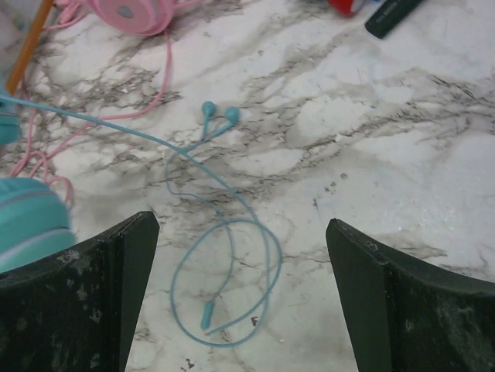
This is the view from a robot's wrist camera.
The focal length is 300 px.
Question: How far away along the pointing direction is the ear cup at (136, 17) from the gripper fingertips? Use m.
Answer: Projected onto the approach axis, the distance from the fingertips to the ear cup at (136, 17) comes to 0.291 metres.

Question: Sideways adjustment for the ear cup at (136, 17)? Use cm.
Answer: To be in line with the ear cup at (136, 17), the fingertips should slide 12.3 centimetres to the left.

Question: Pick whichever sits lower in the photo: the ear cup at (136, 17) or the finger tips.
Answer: The finger tips are lower in the photo.

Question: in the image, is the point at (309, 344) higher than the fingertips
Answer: No.

